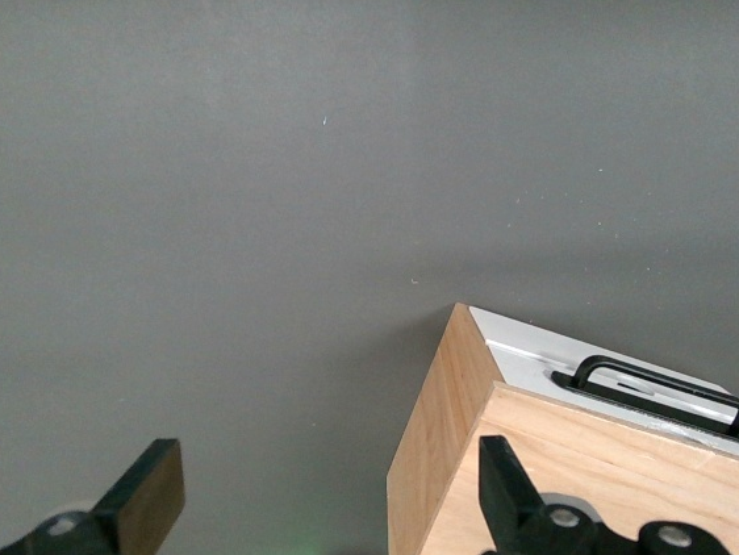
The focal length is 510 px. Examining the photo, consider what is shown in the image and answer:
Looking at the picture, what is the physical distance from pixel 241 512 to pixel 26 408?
311 millimetres

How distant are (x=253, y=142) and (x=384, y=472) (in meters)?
0.443

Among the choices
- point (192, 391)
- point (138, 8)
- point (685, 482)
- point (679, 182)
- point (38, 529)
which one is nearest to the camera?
point (38, 529)

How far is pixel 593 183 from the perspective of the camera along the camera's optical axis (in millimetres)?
563

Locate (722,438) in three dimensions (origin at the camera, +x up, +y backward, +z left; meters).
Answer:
(-0.141, -0.444, -0.308)

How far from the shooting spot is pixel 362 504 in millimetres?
679

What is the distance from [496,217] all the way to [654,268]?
0.638ft

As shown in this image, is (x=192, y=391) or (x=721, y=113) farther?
(x=192, y=391)

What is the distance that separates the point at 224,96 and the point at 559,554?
0.548 m

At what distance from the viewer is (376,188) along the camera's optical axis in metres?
0.568

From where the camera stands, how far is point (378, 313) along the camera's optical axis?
60.7cm

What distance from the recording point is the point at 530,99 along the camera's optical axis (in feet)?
1.773

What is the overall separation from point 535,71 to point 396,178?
0.182 meters

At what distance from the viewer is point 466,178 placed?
0.564 metres

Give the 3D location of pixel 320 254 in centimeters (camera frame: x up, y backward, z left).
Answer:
(2.6, -58.9, 5.7)

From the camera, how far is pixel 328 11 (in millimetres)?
521

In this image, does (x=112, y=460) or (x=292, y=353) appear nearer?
(x=292, y=353)

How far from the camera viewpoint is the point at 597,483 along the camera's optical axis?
0.418 meters

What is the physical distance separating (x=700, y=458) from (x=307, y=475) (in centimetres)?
45.0

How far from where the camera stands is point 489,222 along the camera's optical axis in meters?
0.577

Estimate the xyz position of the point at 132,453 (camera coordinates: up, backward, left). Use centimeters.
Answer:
(-23.2, -66.5, 31.4)

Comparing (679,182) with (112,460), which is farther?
(112,460)

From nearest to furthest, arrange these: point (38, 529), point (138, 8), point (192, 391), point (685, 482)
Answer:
point (38, 529), point (685, 482), point (138, 8), point (192, 391)
